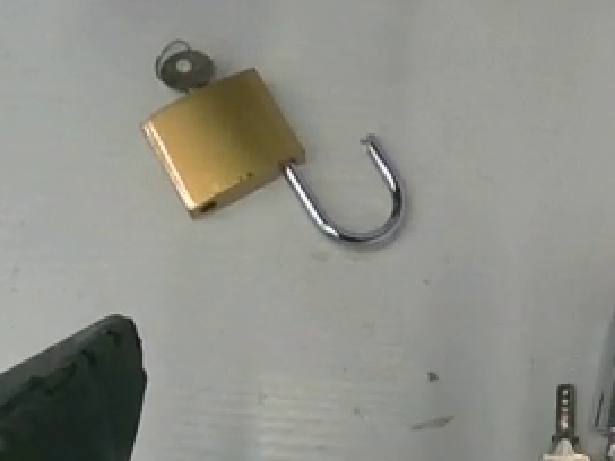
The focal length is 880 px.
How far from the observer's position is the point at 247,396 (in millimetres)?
315

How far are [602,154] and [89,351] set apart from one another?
0.846 feet

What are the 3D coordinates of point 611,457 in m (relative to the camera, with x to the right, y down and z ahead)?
(0.109, 0.082, 0.304)

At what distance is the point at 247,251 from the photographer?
329 mm

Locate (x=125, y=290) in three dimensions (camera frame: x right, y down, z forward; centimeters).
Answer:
(-6.5, 2.2, 32.7)

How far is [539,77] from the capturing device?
1.134 ft

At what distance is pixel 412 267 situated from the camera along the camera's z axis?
32.6cm

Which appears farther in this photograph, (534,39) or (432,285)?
(534,39)

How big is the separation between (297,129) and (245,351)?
0.087 m

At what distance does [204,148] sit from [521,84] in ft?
0.417

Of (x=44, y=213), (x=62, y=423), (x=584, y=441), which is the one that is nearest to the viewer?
(x=62, y=423)

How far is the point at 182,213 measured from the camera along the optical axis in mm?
334

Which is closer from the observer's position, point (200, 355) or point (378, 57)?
point (200, 355)

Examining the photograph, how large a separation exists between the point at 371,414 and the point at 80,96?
164mm

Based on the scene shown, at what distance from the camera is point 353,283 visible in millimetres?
325

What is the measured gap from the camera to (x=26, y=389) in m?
0.111

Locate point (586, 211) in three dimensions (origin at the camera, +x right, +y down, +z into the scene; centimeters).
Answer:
(10.8, -0.7, 33.0)

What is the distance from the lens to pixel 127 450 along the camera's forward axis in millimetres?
146

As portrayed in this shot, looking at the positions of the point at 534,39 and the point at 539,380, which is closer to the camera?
the point at 539,380

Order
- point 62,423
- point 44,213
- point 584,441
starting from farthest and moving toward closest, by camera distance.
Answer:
point 44,213, point 584,441, point 62,423

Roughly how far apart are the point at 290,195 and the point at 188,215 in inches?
1.50

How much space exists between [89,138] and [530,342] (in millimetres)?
182

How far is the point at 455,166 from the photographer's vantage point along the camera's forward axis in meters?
0.336
